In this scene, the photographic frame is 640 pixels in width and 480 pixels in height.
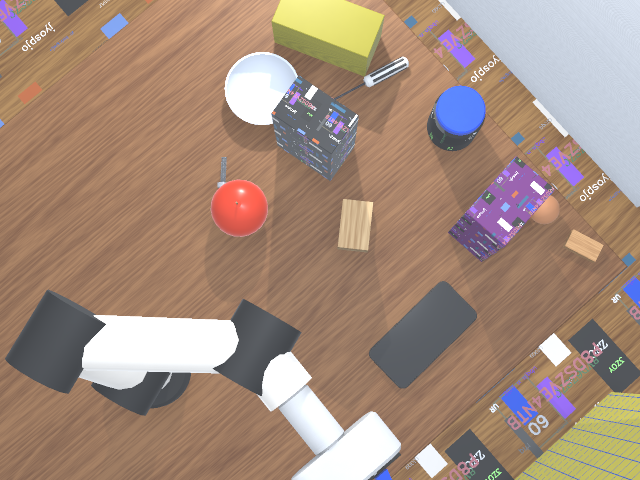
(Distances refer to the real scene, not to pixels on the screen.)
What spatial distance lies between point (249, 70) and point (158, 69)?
13.5cm

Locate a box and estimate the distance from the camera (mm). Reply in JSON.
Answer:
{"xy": [329, 31], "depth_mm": 1314}

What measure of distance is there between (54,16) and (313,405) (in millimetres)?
1398

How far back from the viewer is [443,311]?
1.340 m

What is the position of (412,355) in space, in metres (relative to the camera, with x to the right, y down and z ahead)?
(0.129, 0.161, 1.332)

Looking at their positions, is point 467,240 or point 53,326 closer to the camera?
point 53,326

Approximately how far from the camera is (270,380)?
3.531ft

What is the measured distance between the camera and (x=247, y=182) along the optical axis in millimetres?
1318

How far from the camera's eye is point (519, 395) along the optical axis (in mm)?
2031

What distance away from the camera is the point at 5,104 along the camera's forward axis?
6.955ft

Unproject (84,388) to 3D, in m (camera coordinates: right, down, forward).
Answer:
(-0.330, 0.208, 1.335)

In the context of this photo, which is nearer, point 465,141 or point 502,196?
point 502,196

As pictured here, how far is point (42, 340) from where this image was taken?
1.010 m

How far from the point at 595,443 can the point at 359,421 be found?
84.7 centimetres

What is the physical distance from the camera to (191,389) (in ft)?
4.377

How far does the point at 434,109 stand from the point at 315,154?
17.9cm

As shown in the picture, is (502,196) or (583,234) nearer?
(502,196)

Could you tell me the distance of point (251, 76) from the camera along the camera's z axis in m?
1.389
